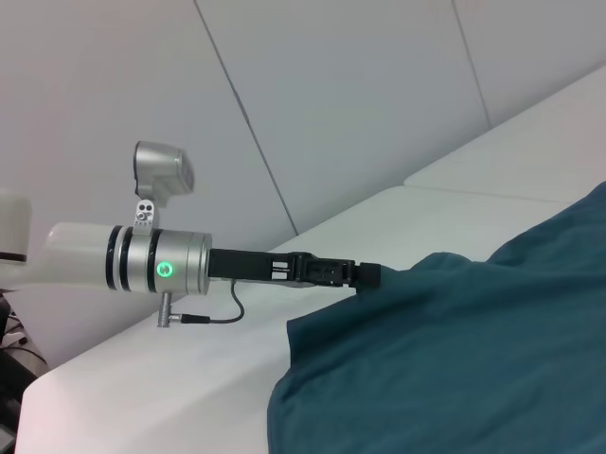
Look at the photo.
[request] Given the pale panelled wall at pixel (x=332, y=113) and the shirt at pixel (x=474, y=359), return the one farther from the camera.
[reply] The pale panelled wall is the farther one.
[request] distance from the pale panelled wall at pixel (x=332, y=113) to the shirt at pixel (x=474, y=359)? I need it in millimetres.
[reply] Looks like 560mm.
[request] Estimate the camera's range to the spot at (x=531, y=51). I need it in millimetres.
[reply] 989mm from the camera.
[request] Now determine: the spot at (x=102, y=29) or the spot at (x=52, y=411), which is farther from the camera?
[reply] The spot at (x=102, y=29) is further away.
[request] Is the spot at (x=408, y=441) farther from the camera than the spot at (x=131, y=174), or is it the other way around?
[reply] The more distant is the spot at (x=131, y=174).
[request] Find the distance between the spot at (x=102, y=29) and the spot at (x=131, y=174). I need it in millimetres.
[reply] Best guess: 192mm.
